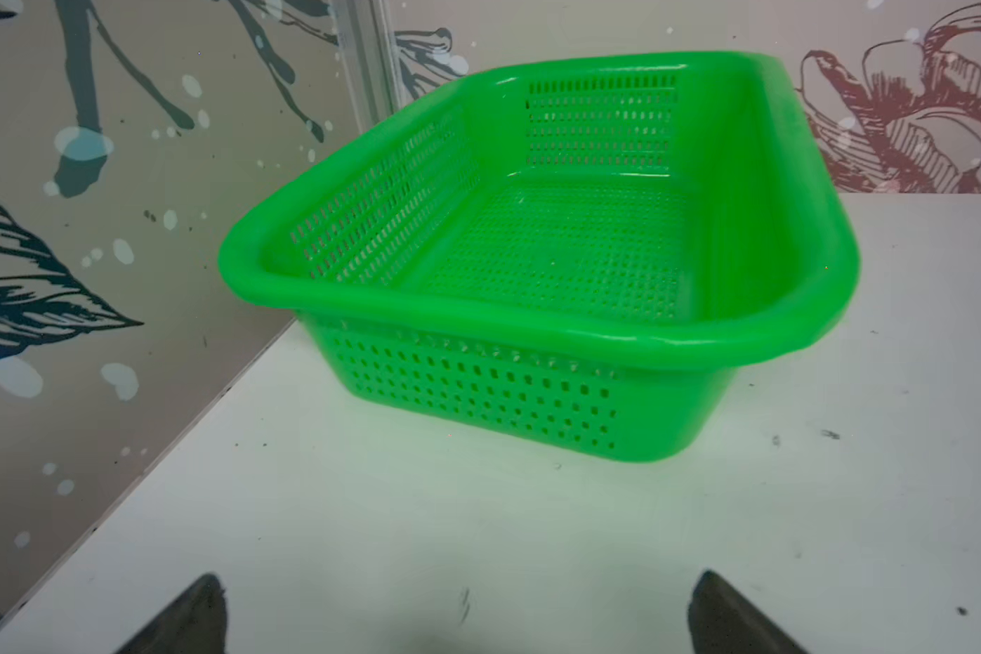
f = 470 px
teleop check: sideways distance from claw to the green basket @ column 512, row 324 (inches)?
right by 0.8in

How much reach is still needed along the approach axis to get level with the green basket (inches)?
2.9in

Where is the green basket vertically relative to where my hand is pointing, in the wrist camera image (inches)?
up by 0.8in

